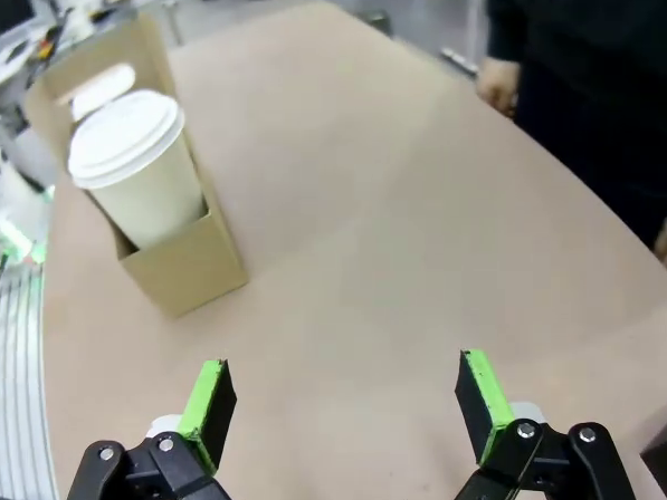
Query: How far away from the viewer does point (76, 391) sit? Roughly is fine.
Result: Point (76, 391) appears at a camera distance of 31 cm.
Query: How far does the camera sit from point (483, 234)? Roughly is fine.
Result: The camera sees point (483, 234) at a depth of 36 cm.
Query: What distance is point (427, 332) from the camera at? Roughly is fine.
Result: Point (427, 332) sits 31 cm from the camera.
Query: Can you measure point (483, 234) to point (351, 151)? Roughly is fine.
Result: Between point (483, 234) and point (351, 151), the distance is 18 cm.
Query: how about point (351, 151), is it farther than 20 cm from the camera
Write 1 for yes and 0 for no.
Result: 1
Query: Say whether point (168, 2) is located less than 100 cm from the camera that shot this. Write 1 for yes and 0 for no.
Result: 0
